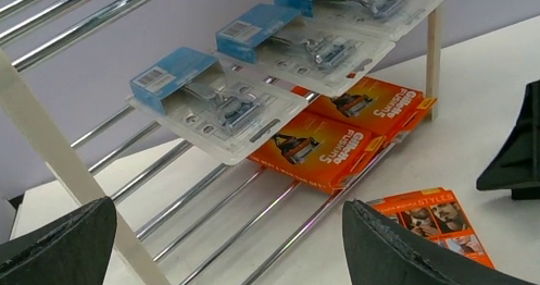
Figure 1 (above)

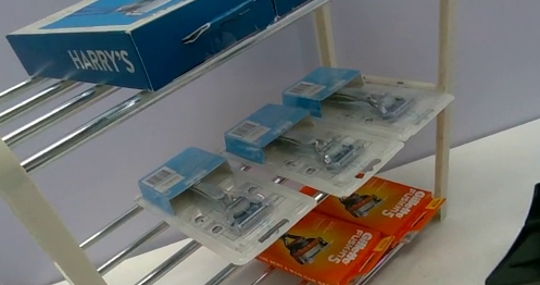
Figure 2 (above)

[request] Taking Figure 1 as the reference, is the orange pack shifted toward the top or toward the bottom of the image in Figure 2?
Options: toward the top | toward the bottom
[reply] toward the bottom
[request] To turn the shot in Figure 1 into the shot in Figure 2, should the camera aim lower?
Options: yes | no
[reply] no
